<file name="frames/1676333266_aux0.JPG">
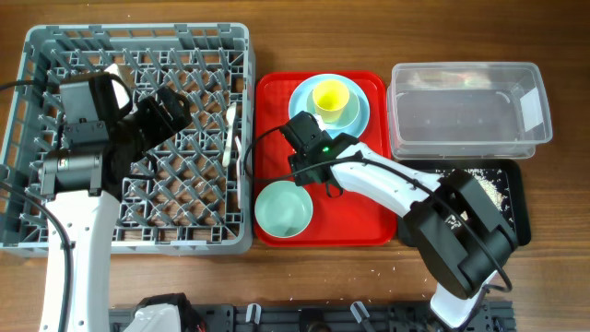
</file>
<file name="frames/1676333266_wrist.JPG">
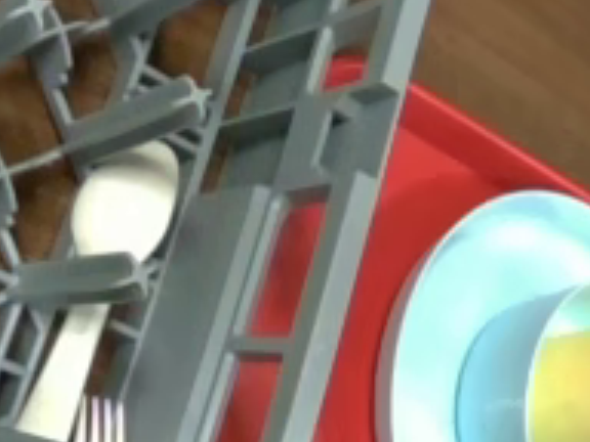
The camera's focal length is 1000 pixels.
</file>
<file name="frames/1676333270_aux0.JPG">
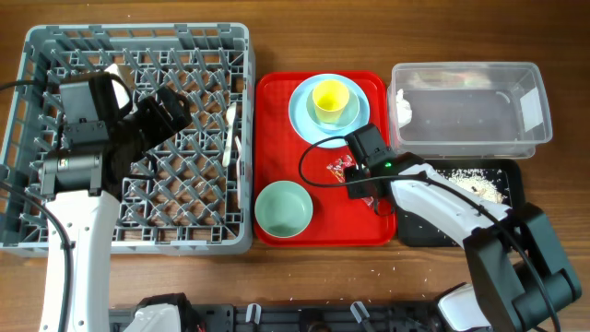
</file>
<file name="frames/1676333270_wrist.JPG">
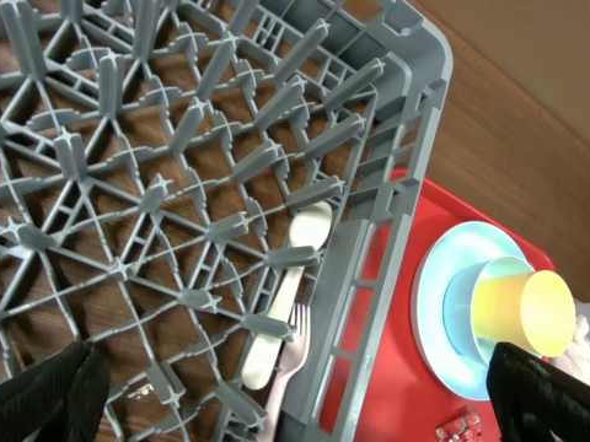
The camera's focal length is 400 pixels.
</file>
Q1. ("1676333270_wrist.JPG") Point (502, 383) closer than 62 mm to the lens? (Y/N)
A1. N

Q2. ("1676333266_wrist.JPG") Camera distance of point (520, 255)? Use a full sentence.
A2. Seen from the camera, point (520, 255) lies at a depth of 466 mm.

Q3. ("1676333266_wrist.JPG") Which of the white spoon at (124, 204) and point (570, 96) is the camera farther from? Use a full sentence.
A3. Of the white spoon at (124, 204) and point (570, 96), the one farther from the camera is point (570, 96).

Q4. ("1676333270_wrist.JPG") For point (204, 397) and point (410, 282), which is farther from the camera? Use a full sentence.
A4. Out of point (204, 397) and point (410, 282), the one further from the camera is point (410, 282).

